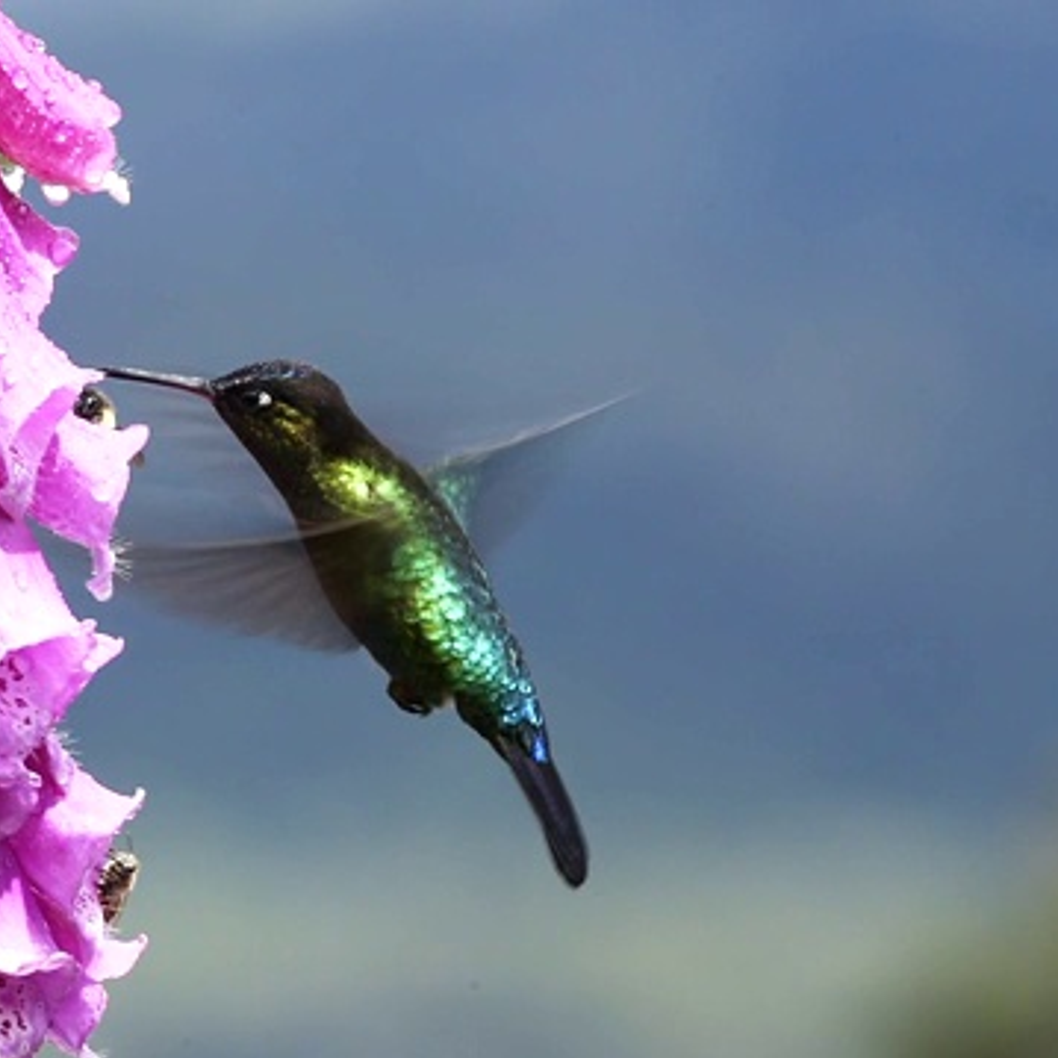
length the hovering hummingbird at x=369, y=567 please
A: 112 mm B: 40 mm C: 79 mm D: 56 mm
A: 112 mm
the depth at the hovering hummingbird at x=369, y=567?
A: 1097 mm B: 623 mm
B: 623 mm
